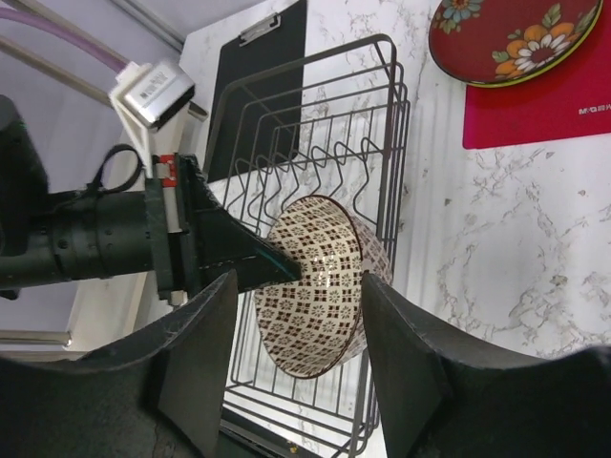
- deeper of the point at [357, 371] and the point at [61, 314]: The point at [61, 314]
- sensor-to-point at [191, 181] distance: 247 mm
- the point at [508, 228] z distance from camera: 362 mm
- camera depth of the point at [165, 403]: 71 mm
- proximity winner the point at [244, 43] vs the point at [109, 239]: The point at [109, 239]
